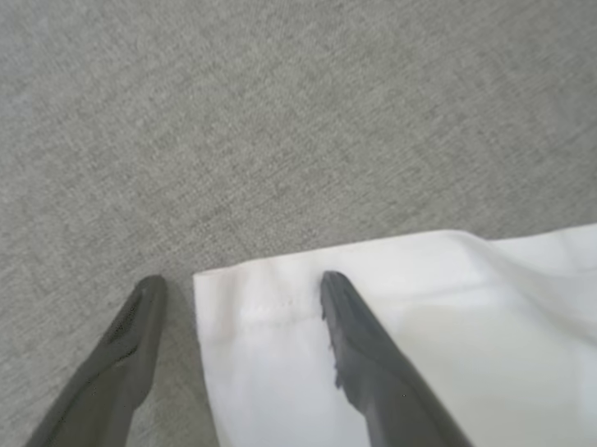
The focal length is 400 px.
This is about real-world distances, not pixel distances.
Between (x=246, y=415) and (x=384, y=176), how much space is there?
0.069 metres

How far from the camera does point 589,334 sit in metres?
0.110

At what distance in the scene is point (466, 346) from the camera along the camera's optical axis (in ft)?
0.345

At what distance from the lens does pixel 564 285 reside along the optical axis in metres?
0.110

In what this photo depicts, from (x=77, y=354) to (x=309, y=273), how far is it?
61 mm

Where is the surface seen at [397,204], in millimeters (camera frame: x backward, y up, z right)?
(-107, 5, 25)

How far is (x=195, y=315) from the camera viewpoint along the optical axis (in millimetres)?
95

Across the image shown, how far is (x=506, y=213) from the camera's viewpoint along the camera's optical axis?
11.2 cm

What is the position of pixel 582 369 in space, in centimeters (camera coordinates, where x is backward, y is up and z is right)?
(-10.7, -3.7, 7.2)

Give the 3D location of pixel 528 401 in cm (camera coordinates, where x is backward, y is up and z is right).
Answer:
(-10.5, -4.5, 5.8)

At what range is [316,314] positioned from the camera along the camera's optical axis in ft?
0.326

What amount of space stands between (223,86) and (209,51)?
11 mm

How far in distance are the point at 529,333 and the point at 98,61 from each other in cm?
13.2

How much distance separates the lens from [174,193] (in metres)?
0.099

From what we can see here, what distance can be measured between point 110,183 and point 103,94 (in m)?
0.024

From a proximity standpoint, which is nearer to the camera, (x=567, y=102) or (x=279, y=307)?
(x=279, y=307)

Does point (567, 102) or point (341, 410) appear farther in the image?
point (567, 102)

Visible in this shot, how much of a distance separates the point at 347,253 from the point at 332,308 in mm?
16

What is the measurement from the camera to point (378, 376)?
7.6 cm

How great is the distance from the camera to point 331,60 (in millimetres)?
111

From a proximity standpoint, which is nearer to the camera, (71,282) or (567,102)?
(71,282)
